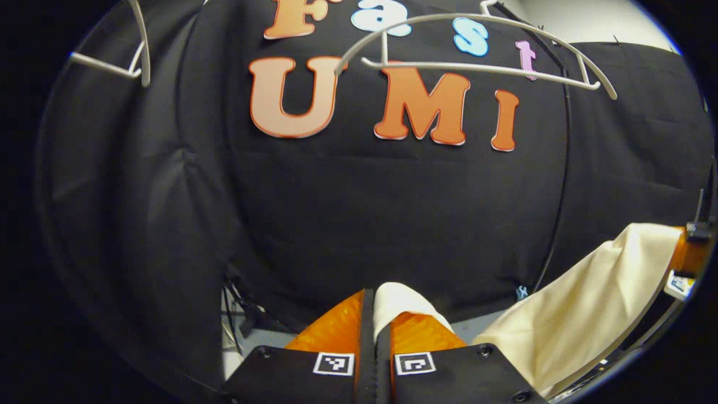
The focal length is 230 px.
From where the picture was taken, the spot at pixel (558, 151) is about 67.7 centimetres away.
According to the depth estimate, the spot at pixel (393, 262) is 85.5 centimetres from the camera.
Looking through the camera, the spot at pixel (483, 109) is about 64.8 centimetres away.
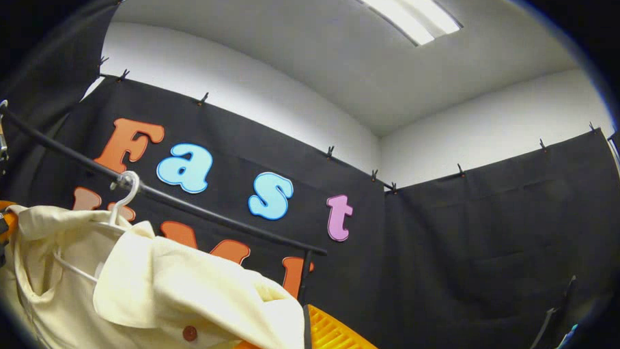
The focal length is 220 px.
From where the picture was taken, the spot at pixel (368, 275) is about 109.8 centimetres away.
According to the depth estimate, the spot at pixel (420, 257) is 103.7 centimetres from the camera.
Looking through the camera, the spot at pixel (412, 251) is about 109.6 centimetres away.
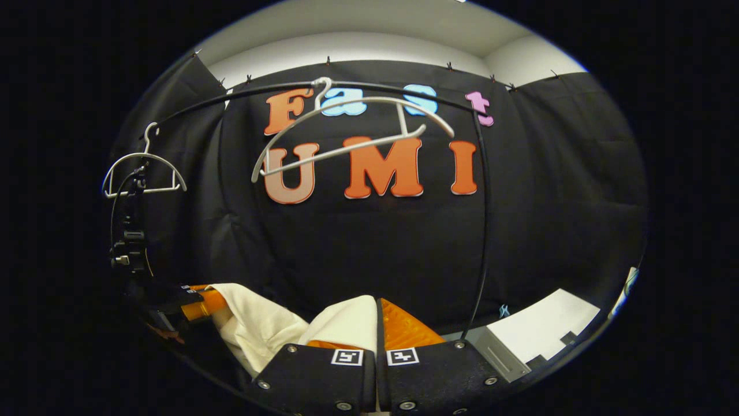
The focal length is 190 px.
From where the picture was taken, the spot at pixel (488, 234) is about 44.3 centimetres away.
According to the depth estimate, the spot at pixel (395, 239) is 88.2 centimetres from the camera.
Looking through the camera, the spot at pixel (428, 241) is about 88.7 centimetres away.
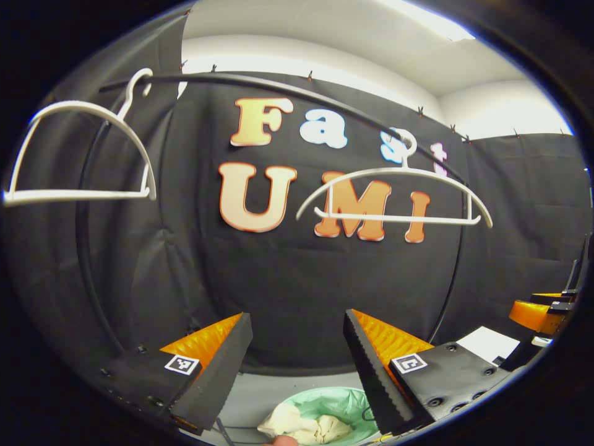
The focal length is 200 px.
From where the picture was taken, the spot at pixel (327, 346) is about 86.8 centimetres away.
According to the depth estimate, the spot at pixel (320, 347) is 86.9 centimetres from the camera.
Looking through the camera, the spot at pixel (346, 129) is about 81.6 centimetres away.
